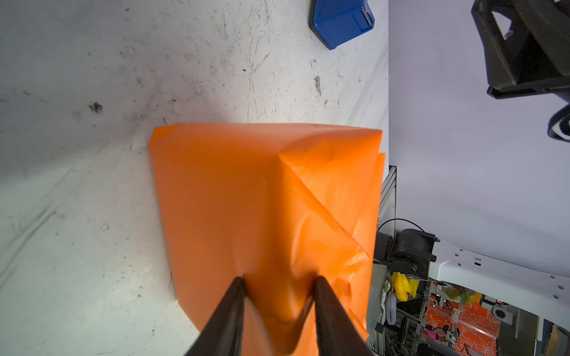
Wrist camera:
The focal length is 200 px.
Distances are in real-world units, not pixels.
* **spatial distance the spot at pixel (290, 48) to the spot at pixel (244, 280):** 25 cm.
* **the spot at pixel (290, 48)/the spot at pixel (153, 229) closer to camera:** The spot at pixel (153, 229).
* **the spot at pixel (505, 93)-the spot at pixel (244, 280) closer to camera:** The spot at pixel (244, 280).
* **Euclidean distance the spot at pixel (505, 93) to the spot at pixel (461, 142):** 44 cm.
* **distance the spot at pixel (153, 229) to the spot at pixel (316, 110):** 25 cm.
* **depth of the spot at pixel (461, 142):** 56 cm.
* **the spot at pixel (316, 110) vs the spot at pixel (475, 195) closest:** The spot at pixel (316, 110).
